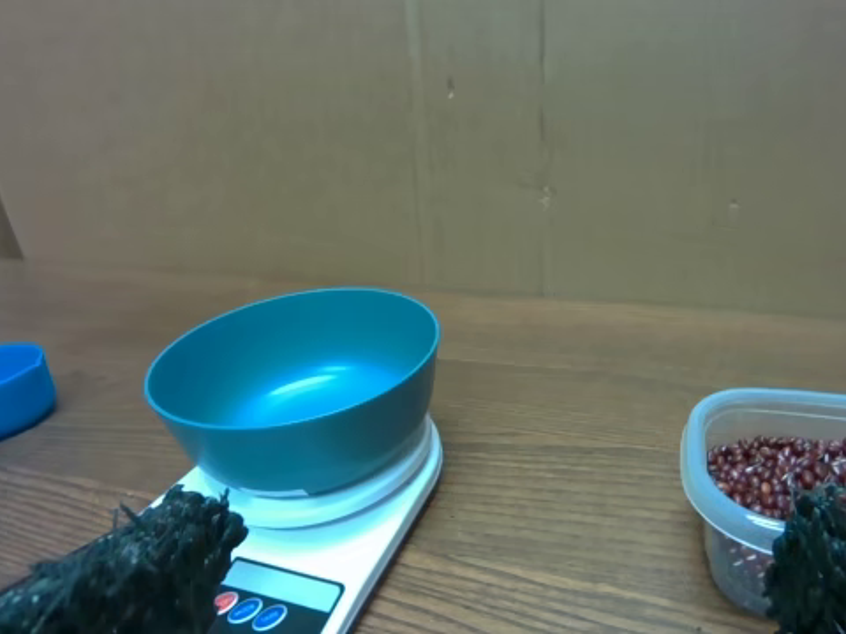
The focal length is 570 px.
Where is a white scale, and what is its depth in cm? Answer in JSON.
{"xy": [312, 557], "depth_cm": 29.8}
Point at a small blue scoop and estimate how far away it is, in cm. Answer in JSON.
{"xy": [4, 390], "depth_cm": 43.1}
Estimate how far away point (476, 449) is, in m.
0.408
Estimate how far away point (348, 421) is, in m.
0.283
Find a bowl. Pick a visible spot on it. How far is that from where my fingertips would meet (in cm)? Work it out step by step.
Where the fingertips would meet: pixel (508, 524), depth: about 9.5 cm
Bowl: pixel (289, 388), depth: about 40.6 cm
Forward = object depth - fingertip depth = 40.6 - 9.5 = 31.1 cm
Right of the fingertips: about -15.6 cm
Down from the fingertips: about 1.8 cm
Total distance = sqrt(forward^2 + right^2 + down^2) = sqrt(31.1^2 + (-15.6)^2 + 1.8^2) = 34.8 cm
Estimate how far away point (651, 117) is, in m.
0.552
